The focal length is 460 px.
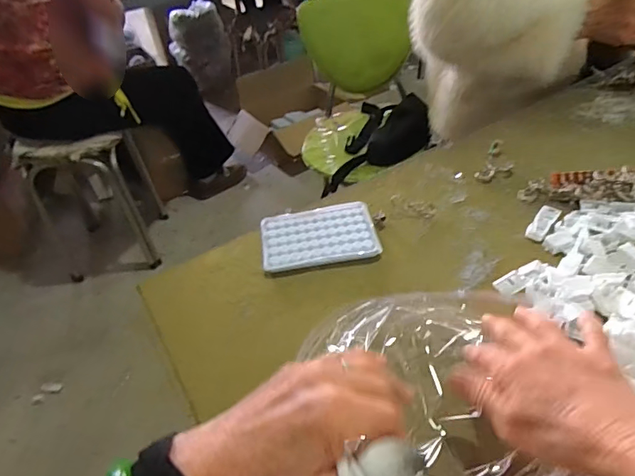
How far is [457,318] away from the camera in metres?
0.41

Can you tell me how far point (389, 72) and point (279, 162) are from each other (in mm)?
728

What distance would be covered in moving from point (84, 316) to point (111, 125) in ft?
1.95

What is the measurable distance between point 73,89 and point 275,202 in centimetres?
84.0

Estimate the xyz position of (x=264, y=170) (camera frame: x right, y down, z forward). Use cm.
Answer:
(-23.0, -29.7, 201.6)

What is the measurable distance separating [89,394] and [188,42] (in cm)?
205.0

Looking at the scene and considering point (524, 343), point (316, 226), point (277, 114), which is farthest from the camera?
point (277, 114)

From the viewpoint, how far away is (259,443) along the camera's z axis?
23.4cm

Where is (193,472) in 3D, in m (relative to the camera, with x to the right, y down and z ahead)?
(-0.062, 0.116, 0.229)

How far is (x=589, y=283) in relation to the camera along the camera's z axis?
42.3 centimetres

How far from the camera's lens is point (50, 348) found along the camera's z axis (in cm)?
137.8

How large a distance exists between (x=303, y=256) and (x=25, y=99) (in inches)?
44.05

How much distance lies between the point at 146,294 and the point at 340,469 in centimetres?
32.2

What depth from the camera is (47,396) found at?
1248 millimetres

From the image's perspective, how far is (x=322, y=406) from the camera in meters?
0.24

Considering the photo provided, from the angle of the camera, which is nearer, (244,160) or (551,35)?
(551,35)

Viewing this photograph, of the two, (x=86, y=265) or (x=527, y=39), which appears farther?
(x=86, y=265)

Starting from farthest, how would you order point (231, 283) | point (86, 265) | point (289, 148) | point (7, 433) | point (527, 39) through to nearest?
point (289, 148), point (86, 265), point (7, 433), point (527, 39), point (231, 283)

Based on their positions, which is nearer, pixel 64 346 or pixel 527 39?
pixel 527 39

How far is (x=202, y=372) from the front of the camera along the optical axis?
1.374 feet

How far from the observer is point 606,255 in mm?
453

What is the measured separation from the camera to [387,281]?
48.9 centimetres

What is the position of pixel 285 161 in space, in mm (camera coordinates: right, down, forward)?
(-139, -333, 2013)
